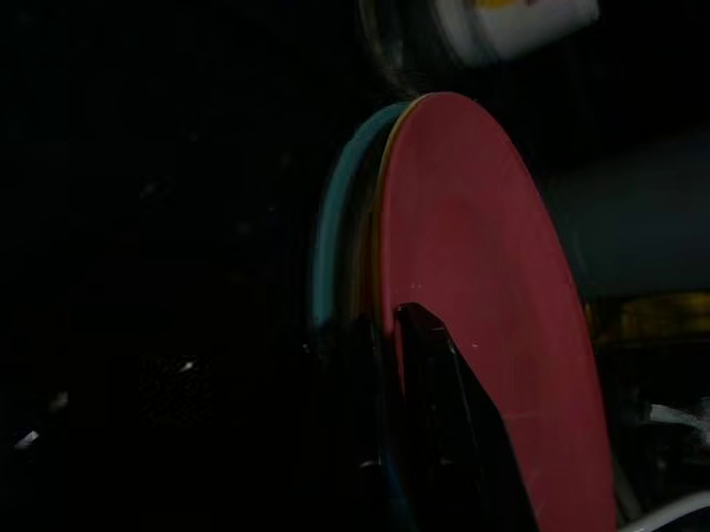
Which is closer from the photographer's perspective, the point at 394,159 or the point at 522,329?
the point at 394,159

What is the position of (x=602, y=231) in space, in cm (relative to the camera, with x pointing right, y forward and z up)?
(18.8, 34.7, 2.6)

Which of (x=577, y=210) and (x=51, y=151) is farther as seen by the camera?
(x=577, y=210)

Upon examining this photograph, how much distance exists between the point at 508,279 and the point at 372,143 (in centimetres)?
11.9

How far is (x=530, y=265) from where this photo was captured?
24.4cm

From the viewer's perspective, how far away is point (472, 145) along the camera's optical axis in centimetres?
20.0

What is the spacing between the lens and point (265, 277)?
142 millimetres

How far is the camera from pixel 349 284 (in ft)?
0.375

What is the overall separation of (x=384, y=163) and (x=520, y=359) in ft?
0.439

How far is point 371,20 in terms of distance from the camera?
0.228 m

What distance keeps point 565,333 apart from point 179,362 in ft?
0.659

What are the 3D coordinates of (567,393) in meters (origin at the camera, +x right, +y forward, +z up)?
(0.106, 0.227, -0.064)

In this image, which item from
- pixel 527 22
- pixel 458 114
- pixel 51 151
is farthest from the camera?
pixel 527 22

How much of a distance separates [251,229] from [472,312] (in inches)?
4.14

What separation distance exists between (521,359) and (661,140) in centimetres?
25.6

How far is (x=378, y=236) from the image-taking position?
0.117 meters

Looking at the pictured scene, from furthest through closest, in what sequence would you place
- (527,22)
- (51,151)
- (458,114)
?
(527,22) → (458,114) → (51,151)

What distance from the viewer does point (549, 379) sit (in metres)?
0.228

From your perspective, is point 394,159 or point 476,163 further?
point 476,163

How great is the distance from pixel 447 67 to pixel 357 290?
219 millimetres

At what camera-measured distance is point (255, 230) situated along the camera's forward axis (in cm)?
14.4

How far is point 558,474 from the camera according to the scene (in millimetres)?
205

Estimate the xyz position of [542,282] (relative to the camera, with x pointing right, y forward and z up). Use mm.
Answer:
(101, 246, -9)
